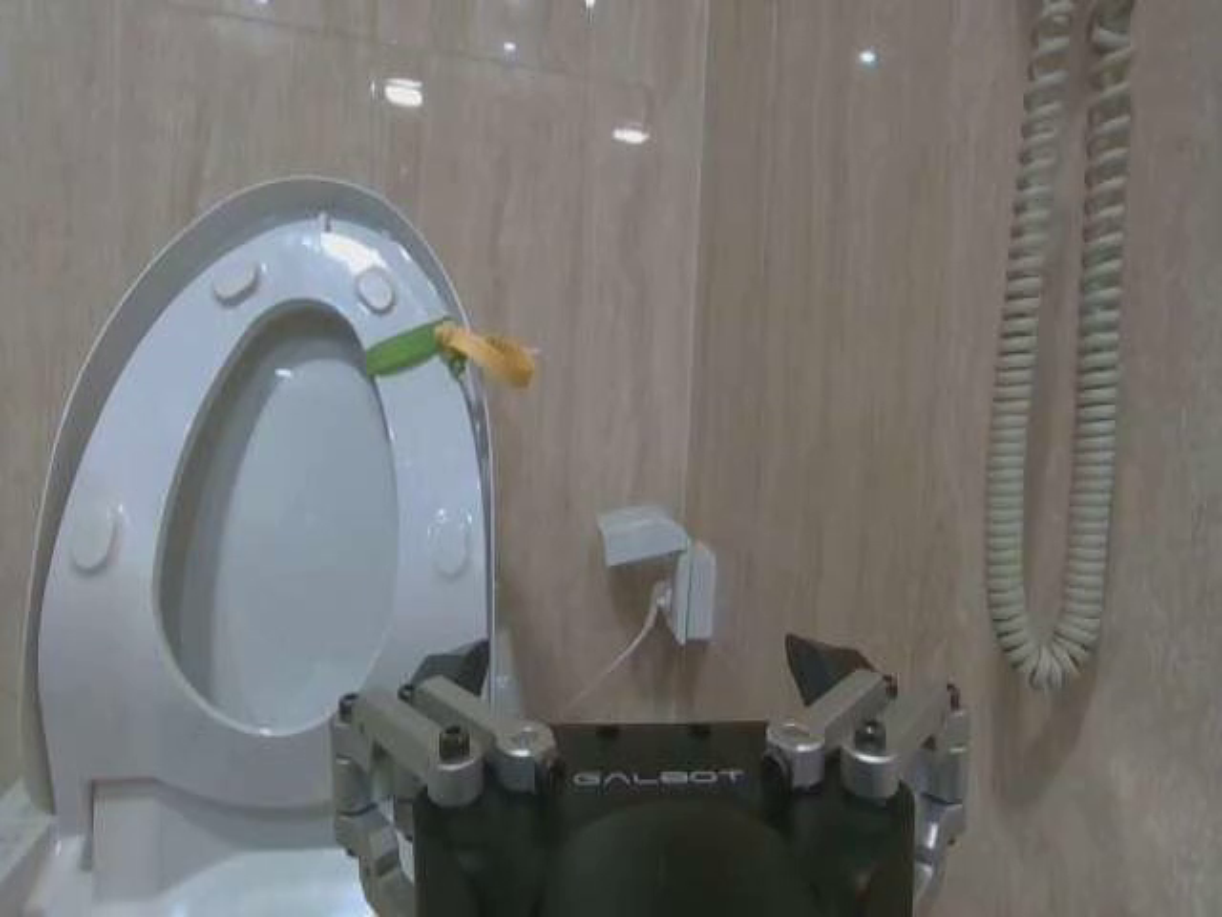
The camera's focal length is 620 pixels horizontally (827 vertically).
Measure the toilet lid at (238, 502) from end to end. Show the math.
Physical size ≈ 37.2 cm
Endpoints: (42, 505), (488, 499)
Size in the image = √((488 - 42)² + (505 - 499)²) = 446 px
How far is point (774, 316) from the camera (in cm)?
69.4
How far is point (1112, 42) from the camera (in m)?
0.32
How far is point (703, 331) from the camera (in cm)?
92.5
